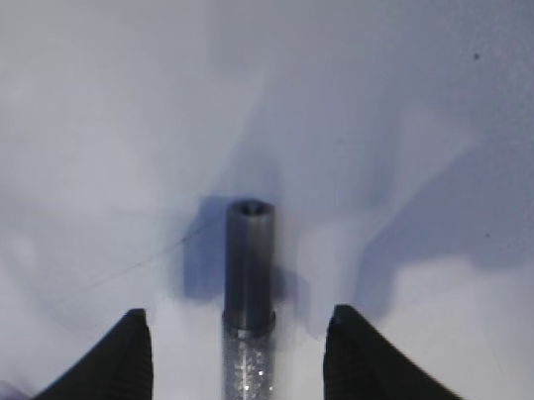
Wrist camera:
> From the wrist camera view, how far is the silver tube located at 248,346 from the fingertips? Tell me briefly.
Something like 0.7 cm.
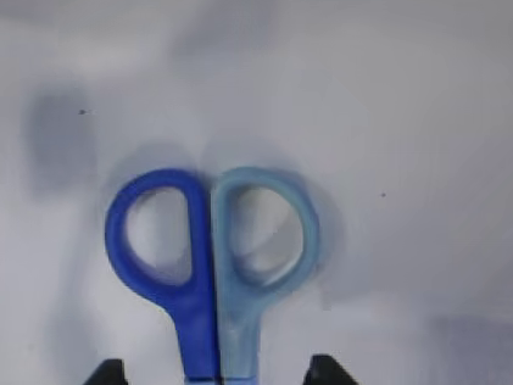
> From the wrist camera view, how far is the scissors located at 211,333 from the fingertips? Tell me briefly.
Something like 3.1 cm.
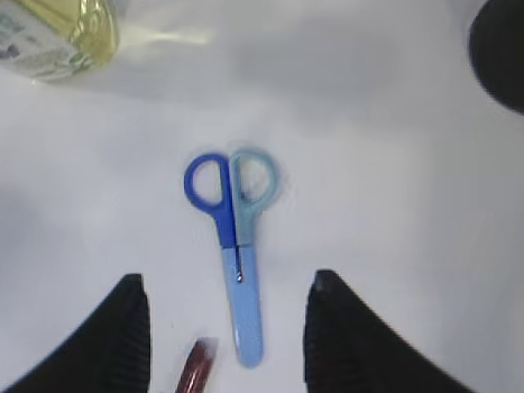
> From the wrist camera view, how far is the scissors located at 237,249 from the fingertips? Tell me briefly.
Something like 18.9 cm.
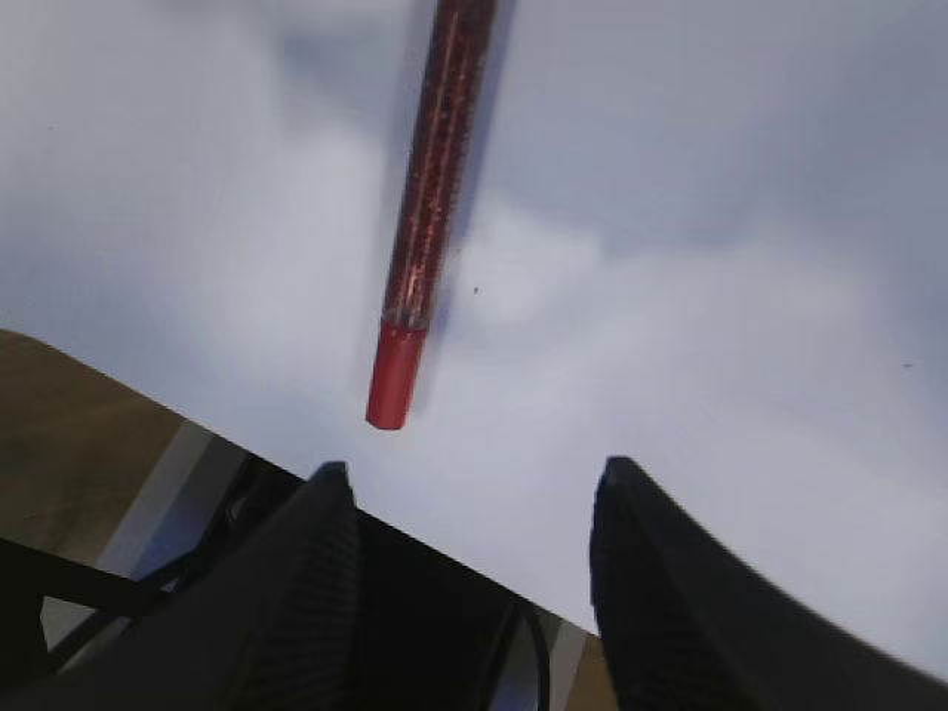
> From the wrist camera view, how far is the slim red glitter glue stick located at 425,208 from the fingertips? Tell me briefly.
Something like 8.8 cm.
